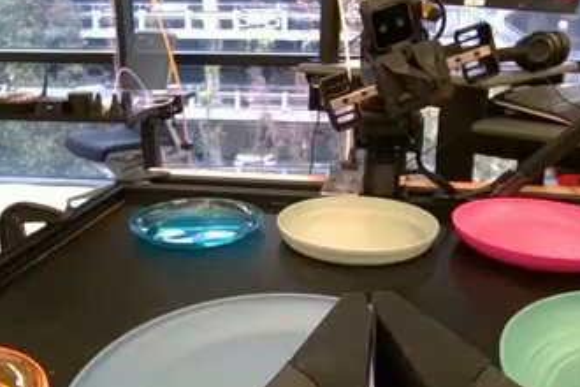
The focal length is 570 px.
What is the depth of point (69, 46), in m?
3.099
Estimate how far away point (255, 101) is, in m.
3.126
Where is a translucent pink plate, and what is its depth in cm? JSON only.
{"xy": [540, 234], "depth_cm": 65.6}
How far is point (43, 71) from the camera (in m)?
3.112
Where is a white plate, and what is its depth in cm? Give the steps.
Location: (348, 229)
Endpoints: (280, 231), (438, 231)
Span in the image = 438 - 280 = 158 px
Actual span ≈ 17.6 cm
Distance from the camera = focal length × actual span / span in the image = 570 × 17.6 / 158 = 63.5 cm
